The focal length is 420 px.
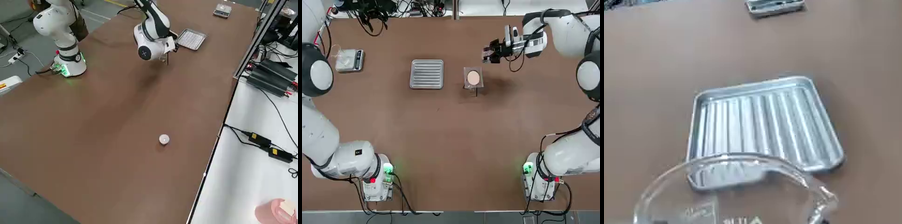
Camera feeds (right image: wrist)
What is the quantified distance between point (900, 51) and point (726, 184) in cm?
66.4

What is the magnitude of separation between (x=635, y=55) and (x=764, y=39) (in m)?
0.304

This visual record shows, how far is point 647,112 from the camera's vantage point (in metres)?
0.711

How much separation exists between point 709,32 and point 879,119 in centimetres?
57.2

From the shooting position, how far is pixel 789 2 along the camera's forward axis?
1094 millimetres

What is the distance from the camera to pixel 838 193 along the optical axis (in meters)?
0.470

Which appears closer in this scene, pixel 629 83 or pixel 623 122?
pixel 623 122

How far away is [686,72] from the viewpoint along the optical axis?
2.733 ft

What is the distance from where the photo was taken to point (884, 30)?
34.07 inches

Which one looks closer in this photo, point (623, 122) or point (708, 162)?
point (708, 162)

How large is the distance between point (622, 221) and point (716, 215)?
13.42 inches

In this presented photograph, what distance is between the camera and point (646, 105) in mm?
737

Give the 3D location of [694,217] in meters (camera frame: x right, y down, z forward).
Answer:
(-0.025, 0.045, 0.181)

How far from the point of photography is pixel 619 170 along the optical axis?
0.577 m

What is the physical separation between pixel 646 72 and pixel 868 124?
0.497 meters

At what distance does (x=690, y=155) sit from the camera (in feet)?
1.846

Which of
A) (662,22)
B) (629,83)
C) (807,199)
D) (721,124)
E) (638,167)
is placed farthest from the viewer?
(662,22)

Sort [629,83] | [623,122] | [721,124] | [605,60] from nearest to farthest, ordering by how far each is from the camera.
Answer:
[721,124] < [623,122] < [629,83] < [605,60]

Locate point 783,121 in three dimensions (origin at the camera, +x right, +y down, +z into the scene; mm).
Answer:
(44, 13, 601)

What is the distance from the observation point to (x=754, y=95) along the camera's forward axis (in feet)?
2.250

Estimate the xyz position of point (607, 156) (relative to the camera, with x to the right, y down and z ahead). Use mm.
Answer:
(-212, 64, 614)

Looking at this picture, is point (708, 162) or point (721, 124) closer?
point (708, 162)

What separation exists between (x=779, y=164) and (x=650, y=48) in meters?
0.868
